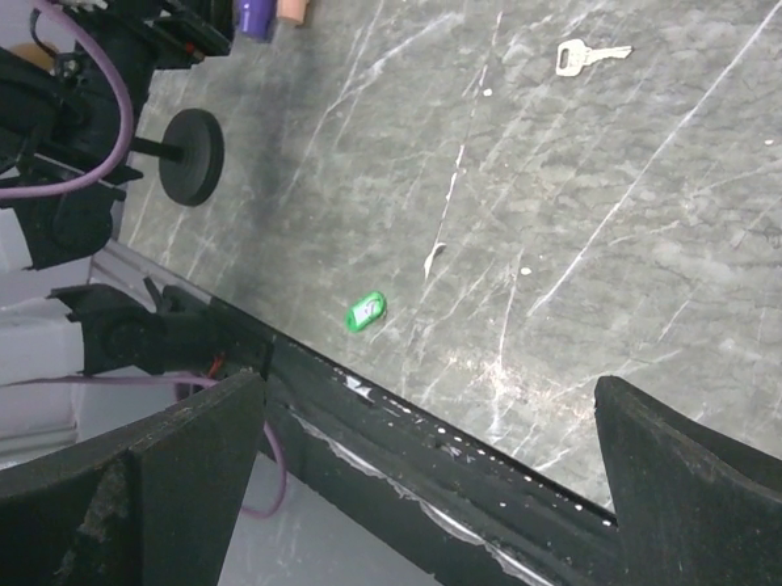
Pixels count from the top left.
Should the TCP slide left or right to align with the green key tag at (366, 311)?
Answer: Left
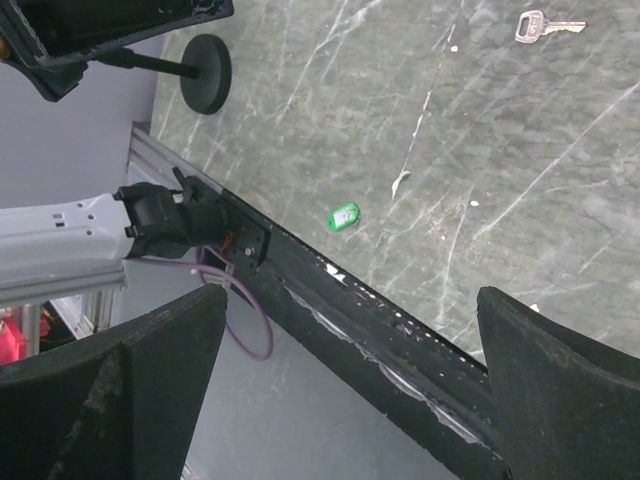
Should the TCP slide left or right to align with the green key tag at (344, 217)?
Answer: Left
